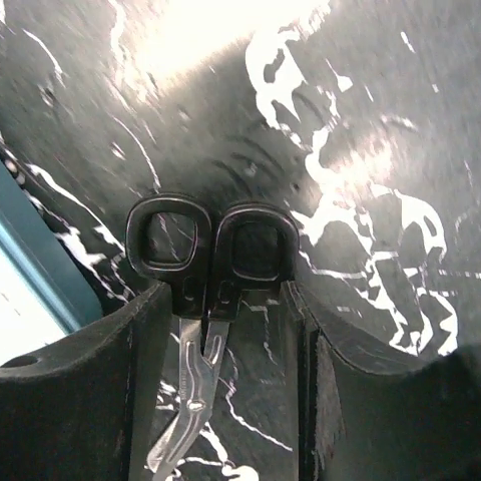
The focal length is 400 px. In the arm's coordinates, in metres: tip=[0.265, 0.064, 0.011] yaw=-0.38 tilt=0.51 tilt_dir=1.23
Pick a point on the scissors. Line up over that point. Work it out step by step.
Scissors: pixel (206, 283)
Spot straight below the gripper: (224, 288)
Gap right in the image ≈ -0.007 m
Gap up in the image ≈ 0.002 m
Image right, in the arm's axes = (cos(yaw), sin(yaw)) = (cos(-0.38), sin(-0.38)) = (0.929, -0.371)
Image up, in the arm's axes = (-sin(yaw), cos(yaw)) = (0.371, 0.929)
Move = gap right × image right + gap up × image up = -0.007 × (0.929, -0.371) + 0.002 × (0.371, 0.929) = (-0.006, 0.004) m
Goal = tip + move = (0.265, 0.064) + (-0.006, 0.004) = (0.259, 0.068) m
Distance to move = √((-0.006)² + 0.004²) = 0.007 m
Lined up before moving (within 0.02 m)? 0.007 < 0.02, so yes
